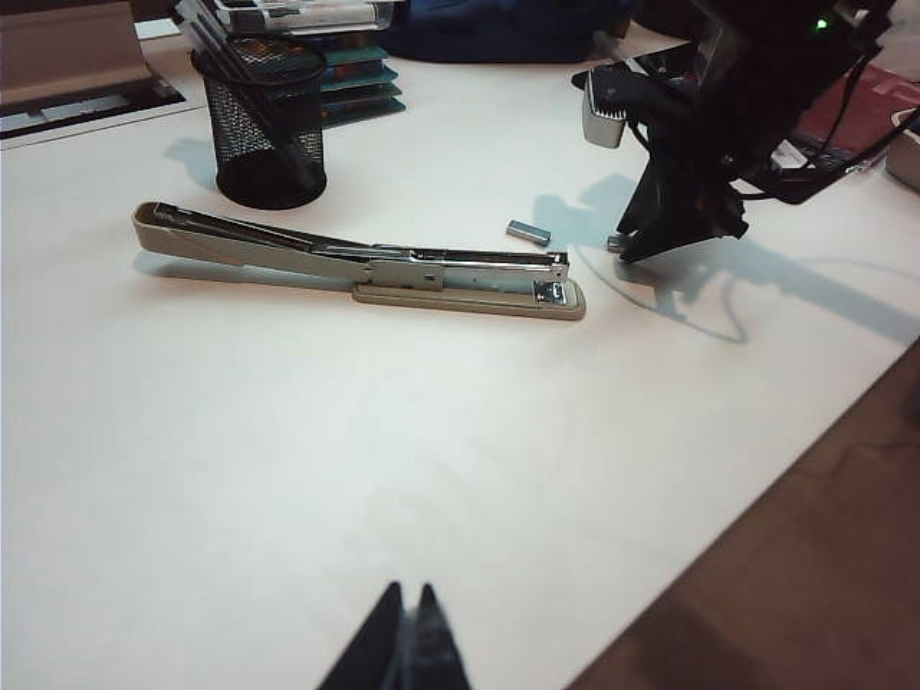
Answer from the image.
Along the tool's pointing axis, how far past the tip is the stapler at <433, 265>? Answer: Something like 334 mm.
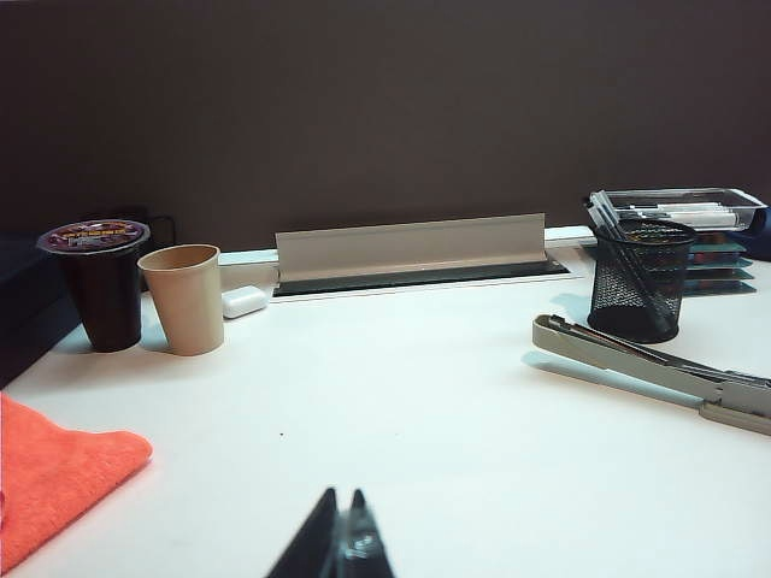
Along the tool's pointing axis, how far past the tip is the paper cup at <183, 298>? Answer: Something like 368 mm.
